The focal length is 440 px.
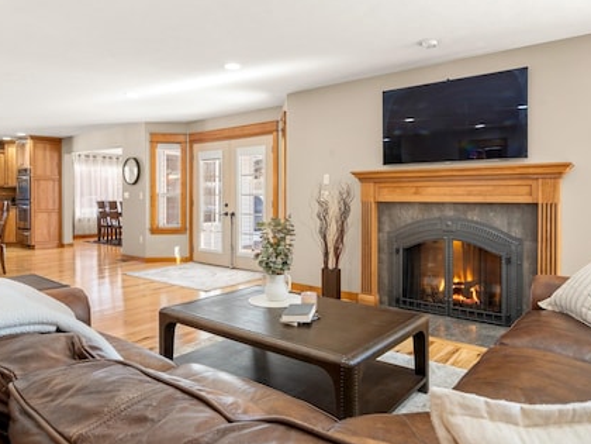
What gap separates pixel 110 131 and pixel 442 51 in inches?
244

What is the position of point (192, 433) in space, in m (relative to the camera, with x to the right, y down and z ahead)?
(-0.11, 0.23, 0.50)

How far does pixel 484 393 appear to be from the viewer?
149 centimetres

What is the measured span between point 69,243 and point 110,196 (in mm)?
2338

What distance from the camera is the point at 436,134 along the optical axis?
3946 millimetres

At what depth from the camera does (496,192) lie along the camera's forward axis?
3671 millimetres

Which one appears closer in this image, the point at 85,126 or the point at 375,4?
the point at 375,4

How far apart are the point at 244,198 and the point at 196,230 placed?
1.24 metres

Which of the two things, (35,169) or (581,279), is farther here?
(35,169)

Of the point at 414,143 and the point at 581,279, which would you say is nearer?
the point at 581,279

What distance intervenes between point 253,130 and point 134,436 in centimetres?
597

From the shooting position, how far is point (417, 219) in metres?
4.16

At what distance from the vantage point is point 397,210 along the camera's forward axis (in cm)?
429

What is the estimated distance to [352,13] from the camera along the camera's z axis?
2.82m

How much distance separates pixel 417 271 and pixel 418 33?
87.4 inches

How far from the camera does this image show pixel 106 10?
2.75 m

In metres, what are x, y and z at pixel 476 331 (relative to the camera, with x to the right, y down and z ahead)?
(1.49, 0.89, 3.67)

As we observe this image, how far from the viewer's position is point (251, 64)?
12.9 feet

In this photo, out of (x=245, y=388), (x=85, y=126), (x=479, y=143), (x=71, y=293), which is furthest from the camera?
(x=85, y=126)

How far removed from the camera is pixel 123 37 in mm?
3246

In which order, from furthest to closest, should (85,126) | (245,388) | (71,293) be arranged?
(85,126) → (71,293) → (245,388)

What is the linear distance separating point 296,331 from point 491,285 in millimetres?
2391

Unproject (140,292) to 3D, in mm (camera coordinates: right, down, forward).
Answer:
(-1794, 798, 5115)
